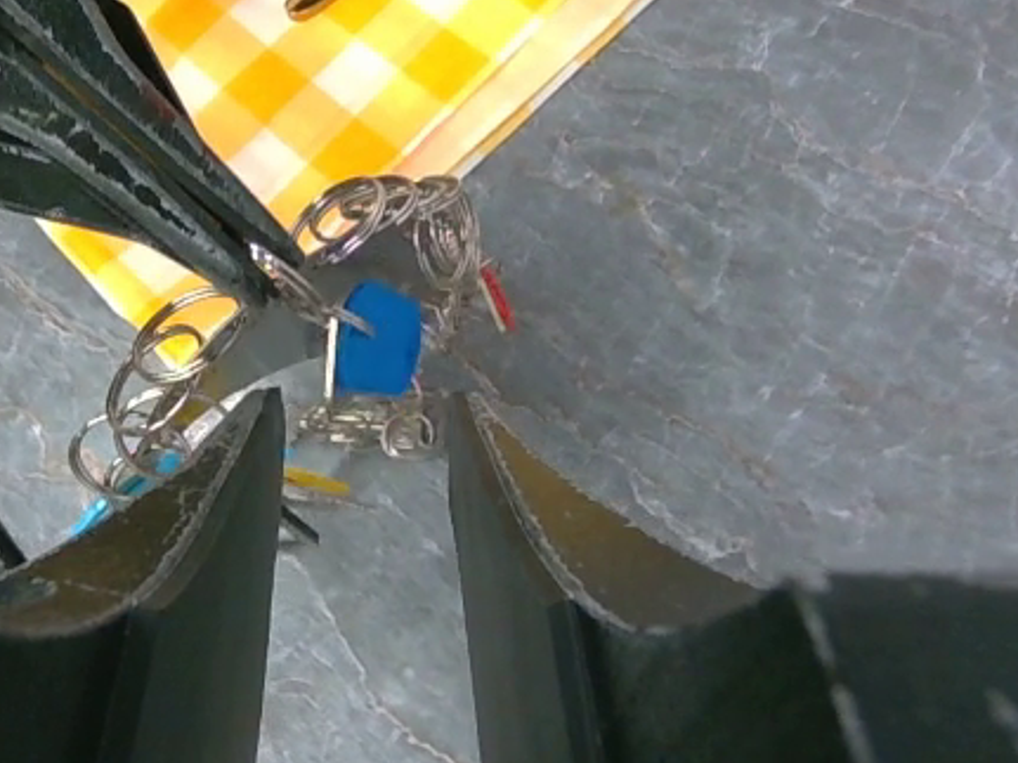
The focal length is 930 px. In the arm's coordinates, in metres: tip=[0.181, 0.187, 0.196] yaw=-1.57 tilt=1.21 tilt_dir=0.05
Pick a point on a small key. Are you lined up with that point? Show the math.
Small key: at (374, 367)
Going straight down, the gripper lands at: (451, 513)
Offset right in the picture ≈ -0.002 m
Offset up in the picture ≈ 0.013 m
Picture right, in the arm's axes = (cos(yaw), sin(yaw)) = (cos(-1.57), sin(-1.57)) = (0.001, -1.000)
Picture up, in the arm's axes = (-sin(yaw), cos(yaw)) = (1.000, 0.001)
Move = offset right · picture right + offset up · picture up = -0.002 · (0.001, -1.000) + 0.013 · (1.000, 0.001) = (0.013, 0.002) m
New position = tip + move = (0.181, 0.187) + (0.013, 0.002) = (0.194, 0.189) m
Distance to move = √(0.013² + 0.002²) = 0.013 m
Lined up (within 0.02 m)? 0.013 < 0.02, so yes
